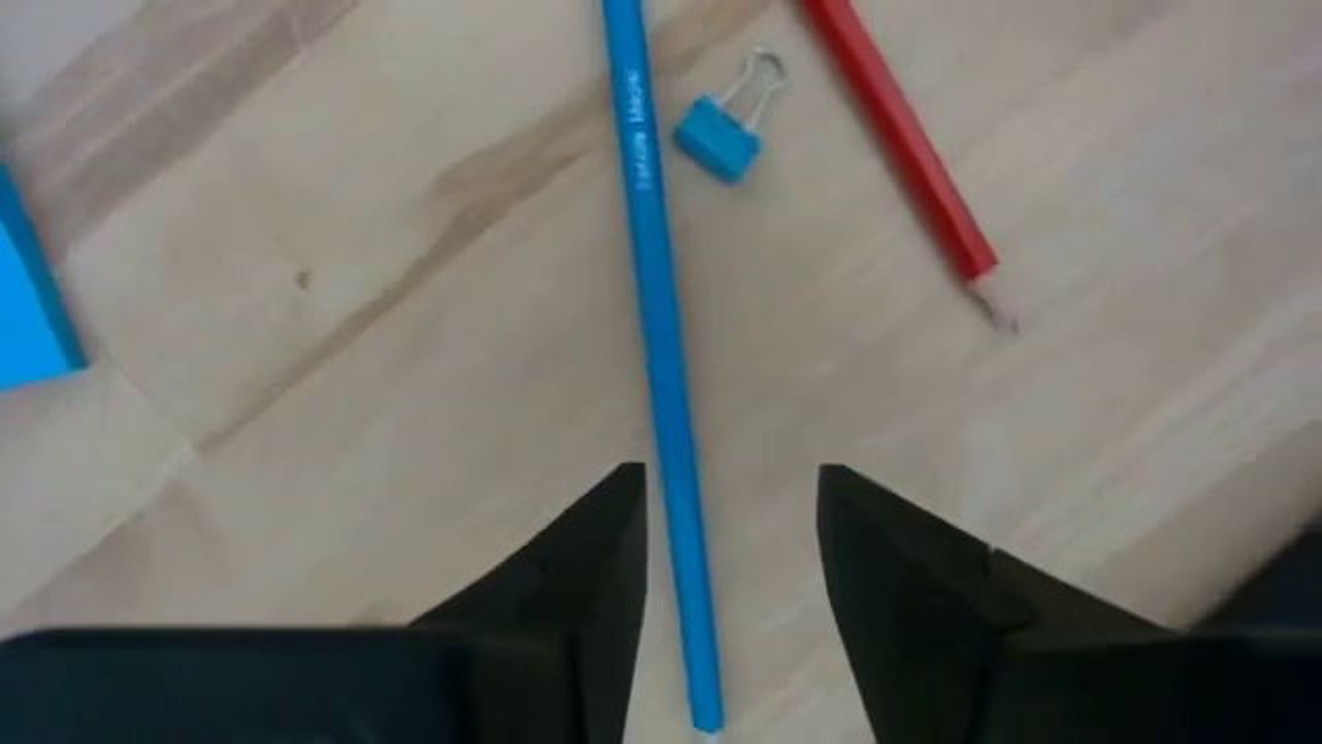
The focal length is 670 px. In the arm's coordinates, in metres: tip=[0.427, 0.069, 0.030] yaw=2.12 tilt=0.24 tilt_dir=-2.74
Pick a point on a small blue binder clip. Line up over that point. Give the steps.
Small blue binder clip: pixel (721, 129)
Spot straight below the gripper: (708, 443)
Gap right in the picture: about 0.001 m
Gap up in the picture: about 0.063 m
Picture right, in the arm's axes = (cos(yaw), sin(yaw)) = (cos(2.12), sin(2.12)) = (-0.522, 0.853)
Picture up, in the arm's axes = (-sin(yaw), cos(yaw)) = (-0.853, -0.522)
Move = gap right * picture right + gap up * picture up = 0.001 * (-0.522, 0.853) + 0.063 * (-0.853, -0.522) = (-0.054, -0.032) m
New position = tip + move = (0.427, 0.069) + (-0.054, -0.032) = (0.373, 0.037) m
Length of the move = sqrt((-0.054)^2 + (-0.032)^2) = 0.063 m
Lined up before the move (within 0.02 m)? 0.063 >= 0.02, so no
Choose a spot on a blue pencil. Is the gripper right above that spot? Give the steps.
Blue pencil: pixel (657, 352)
Spot straight below the gripper: (708, 443)
Gap right in the picture: about -0.011 m
Gap up in the picture: about 0.020 m
Picture right, in the arm's axes = (cos(yaw), sin(yaw)) = (cos(2.12), sin(2.12)) = (-0.522, 0.853)
Picture up, in the arm's axes = (-sin(yaw), cos(yaw)) = (-0.853, -0.522)
Move = gap right * picture right + gap up * picture up = -0.011 * (-0.522, 0.853) + 0.020 * (-0.853, -0.522) = (-0.011, -0.020) m
New position = tip + move = (0.427, 0.069) + (-0.011, -0.020) = (0.416, 0.049) m
Length of the move = sqrt((-0.011)^2 + (-0.020)^2) = 0.023 m
Lined up (within 0.02 m)? 0.023 >= 0.02, so no
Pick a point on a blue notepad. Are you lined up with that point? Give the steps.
Blue notepad: pixel (25, 292)
Spot straight below the gripper: (708, 443)
Gap right in the picture: about -0.131 m
Gap up in the picture: about 0.031 m
Picture right, in the arm's axes = (cos(yaw), sin(yaw)) = (cos(2.12), sin(2.12)) = (-0.522, 0.853)
Picture up, in the arm's axes = (-sin(yaw), cos(yaw)) = (-0.853, -0.522)
Move = gap right * picture right + gap up * picture up = -0.131 * (-0.522, 0.853) + 0.031 * (-0.853, -0.522) = (0.042, -0.128) m
New position = tip + move = (0.427, 0.069) + (0.042, -0.128) = (0.469, -0.059) m
Length of the move = sqrt(0.042^2 + (-0.128)^2) = 0.135 m
Lined up (within 0.02 m)? 0.135 >= 0.02, so no
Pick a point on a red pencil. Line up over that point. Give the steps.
Red pencil: pixel (903, 153)
Spot straight below the gripper: (708, 443)
Gap right in the picture: about 0.037 m
Gap up in the picture: about 0.059 m
Picture right, in the arm's axes = (cos(yaw), sin(yaw)) = (cos(2.12), sin(2.12)) = (-0.522, 0.853)
Picture up, in the arm's axes = (-sin(yaw), cos(yaw)) = (-0.853, -0.522)
Move = gap right * picture right + gap up * picture up = 0.037 * (-0.522, 0.853) + 0.059 * (-0.853, -0.522) = (-0.070, 0.001) m
New position = tip + move = (0.427, 0.069) + (-0.070, 0.001) = (0.357, 0.070) m
Length of the move = sqrt((-0.070)^2 + 0.001^2) = 0.070 m
Lined up before the move (within 0.02 m)? 0.070 >= 0.02, so no
